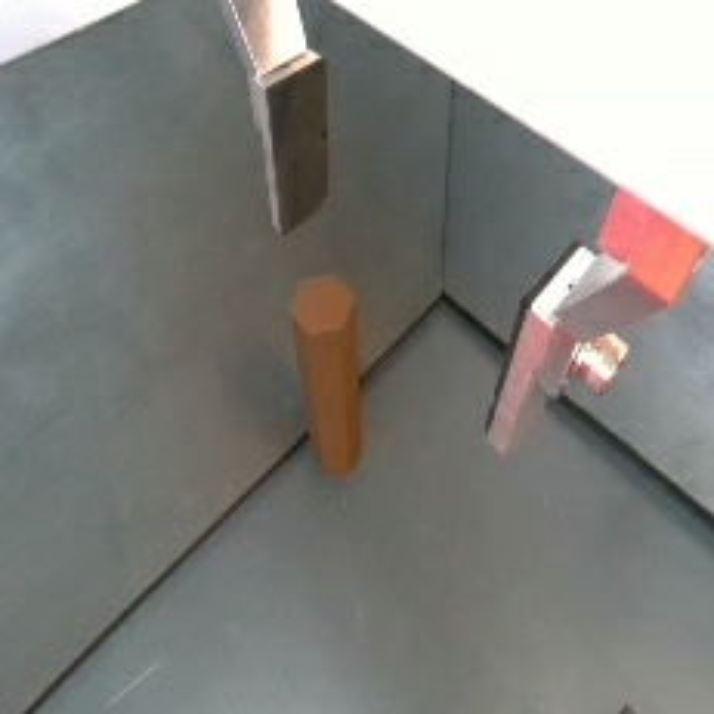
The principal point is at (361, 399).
> Report x, y, z in m for the brown peg, relative to the camera, with axes x right, y up, z backward.
(-0.019, 0.033, -0.240)
